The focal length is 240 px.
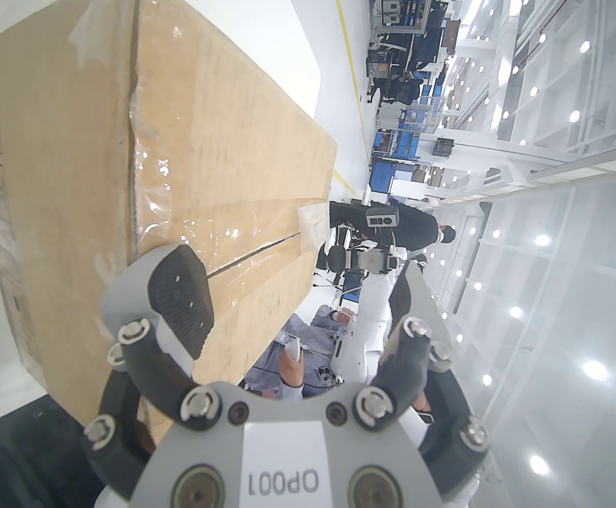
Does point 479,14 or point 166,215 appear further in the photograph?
point 479,14

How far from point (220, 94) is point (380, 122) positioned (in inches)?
329.63

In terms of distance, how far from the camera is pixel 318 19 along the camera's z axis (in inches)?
78.50

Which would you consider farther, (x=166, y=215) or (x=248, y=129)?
(x=248, y=129)

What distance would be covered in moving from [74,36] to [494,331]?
24.896ft

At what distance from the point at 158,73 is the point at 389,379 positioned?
0.121 metres

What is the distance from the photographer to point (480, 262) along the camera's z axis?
21.634 ft

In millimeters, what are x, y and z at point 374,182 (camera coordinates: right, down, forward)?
(2205, -2389, 7886)

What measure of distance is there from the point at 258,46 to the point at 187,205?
1.394 ft

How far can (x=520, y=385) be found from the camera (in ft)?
16.257

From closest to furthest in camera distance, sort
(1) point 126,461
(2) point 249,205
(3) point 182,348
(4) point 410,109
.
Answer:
1. (1) point 126,461
2. (3) point 182,348
3. (2) point 249,205
4. (4) point 410,109

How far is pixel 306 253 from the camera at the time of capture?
12.92 inches

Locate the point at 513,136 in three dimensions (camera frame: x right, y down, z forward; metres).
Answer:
(5.037, -2.858, 5.631)

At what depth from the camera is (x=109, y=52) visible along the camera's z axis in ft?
0.208

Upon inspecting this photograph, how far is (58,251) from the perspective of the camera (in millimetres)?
91

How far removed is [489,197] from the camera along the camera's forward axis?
6.657 m

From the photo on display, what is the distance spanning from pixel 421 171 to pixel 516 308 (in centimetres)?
473.7

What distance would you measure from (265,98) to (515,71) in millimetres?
8277

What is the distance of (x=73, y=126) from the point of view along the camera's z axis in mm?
74

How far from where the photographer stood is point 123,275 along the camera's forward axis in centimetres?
7.5

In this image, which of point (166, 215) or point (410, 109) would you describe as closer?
point (166, 215)

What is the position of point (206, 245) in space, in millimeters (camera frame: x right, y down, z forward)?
(-53, -4, 119)

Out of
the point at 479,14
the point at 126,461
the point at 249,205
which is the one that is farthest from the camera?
the point at 479,14
